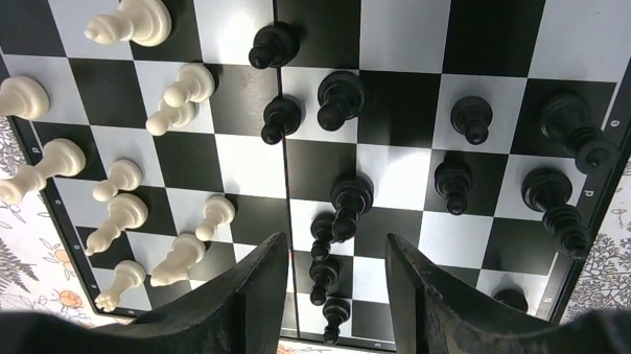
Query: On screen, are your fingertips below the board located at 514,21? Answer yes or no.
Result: Yes
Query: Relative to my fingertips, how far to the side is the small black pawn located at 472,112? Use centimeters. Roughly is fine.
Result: Right: 5 cm
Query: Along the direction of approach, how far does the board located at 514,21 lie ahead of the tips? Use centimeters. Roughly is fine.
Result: About 6 cm
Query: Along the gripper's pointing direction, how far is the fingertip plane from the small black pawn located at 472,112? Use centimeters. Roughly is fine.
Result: About 4 cm
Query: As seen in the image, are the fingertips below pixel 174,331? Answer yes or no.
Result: No
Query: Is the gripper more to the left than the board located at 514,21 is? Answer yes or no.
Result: Yes
